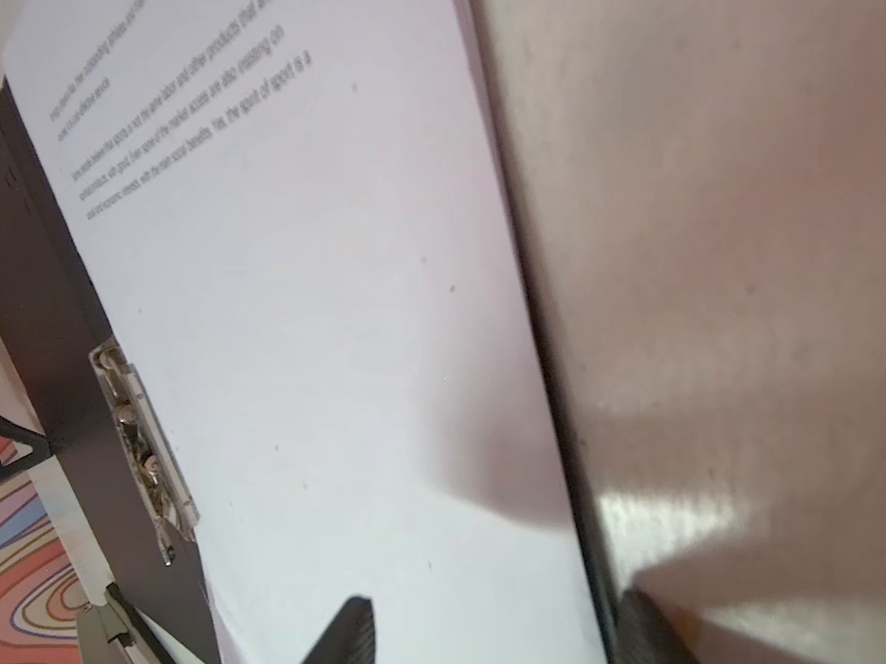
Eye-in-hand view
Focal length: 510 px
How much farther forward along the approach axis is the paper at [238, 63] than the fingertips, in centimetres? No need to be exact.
6 centimetres
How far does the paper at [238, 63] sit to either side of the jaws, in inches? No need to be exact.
2 inches left
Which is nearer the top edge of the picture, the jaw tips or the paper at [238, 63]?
the paper at [238, 63]
